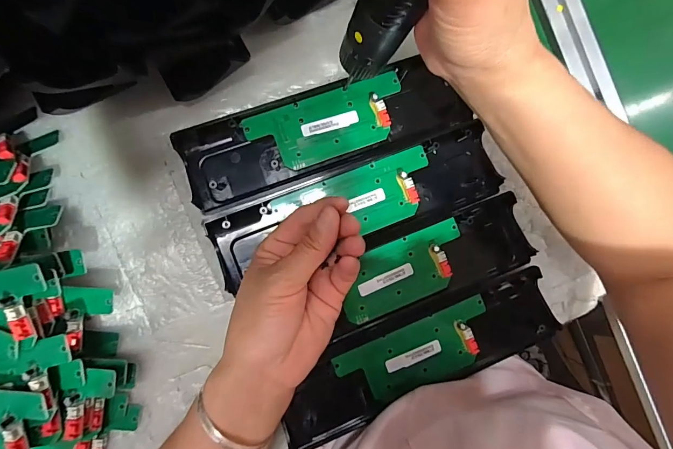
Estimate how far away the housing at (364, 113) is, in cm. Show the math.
Edge pixels: (186, 175), (451, 89)
Actual size ≈ 23.8 cm
Size in the image = √((451 − 186)² + (175 − 89)²) = 279 px
Focal length ≈ 350 px
Depth = focal length × actual size ÷ size in the image = 350 × 23.8 ÷ 279 = 29.9 cm
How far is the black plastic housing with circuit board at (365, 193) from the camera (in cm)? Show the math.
Edge pixels: (217, 257), (489, 160)
Actual size ≈ 24.6 cm
Size in the image = √((489 − 217)² + (257 − 160)²) = 289 px
Depth = focal length × actual size ÷ size in the image = 350 × 24.6 ÷ 289 = 29.8 cm
